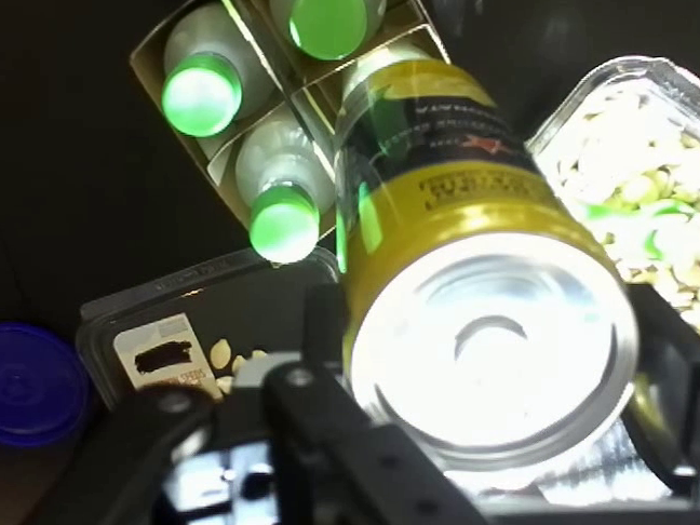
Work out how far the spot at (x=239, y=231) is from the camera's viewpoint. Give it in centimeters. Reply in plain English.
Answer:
In this image, the depth of the spot at (x=239, y=231) is roughly 47.2 centimetres.
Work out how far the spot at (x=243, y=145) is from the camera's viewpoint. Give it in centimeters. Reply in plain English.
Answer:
In this image, the depth of the spot at (x=243, y=145) is roughly 33.5 centimetres.
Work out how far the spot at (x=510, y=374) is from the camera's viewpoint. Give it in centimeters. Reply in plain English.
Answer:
In this image, the depth of the spot at (x=510, y=374) is roughly 15.9 centimetres.
